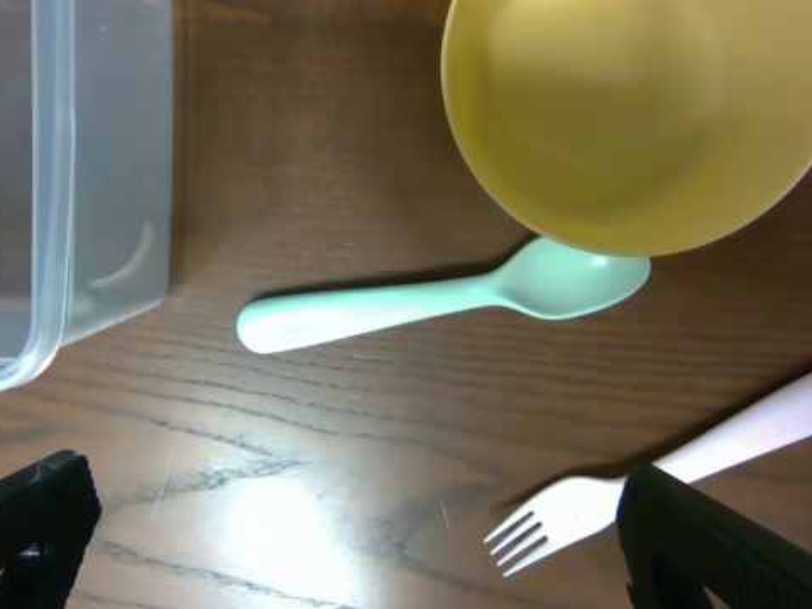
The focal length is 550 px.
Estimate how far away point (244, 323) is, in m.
0.227
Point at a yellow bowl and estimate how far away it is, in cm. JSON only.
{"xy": [645, 110], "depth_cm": 20.6}
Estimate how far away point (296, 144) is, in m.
0.222
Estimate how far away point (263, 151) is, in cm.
22.3
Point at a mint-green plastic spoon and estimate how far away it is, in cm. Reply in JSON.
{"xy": [559, 281], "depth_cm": 20.9}
